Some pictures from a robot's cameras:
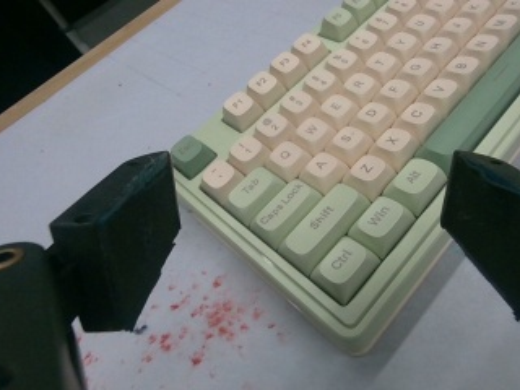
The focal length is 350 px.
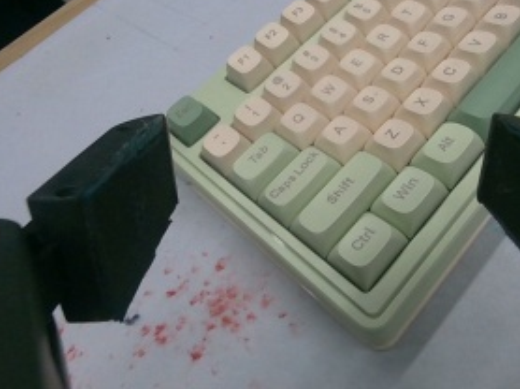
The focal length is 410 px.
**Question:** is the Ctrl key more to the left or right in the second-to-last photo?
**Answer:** right

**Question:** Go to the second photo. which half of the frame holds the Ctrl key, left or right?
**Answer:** right

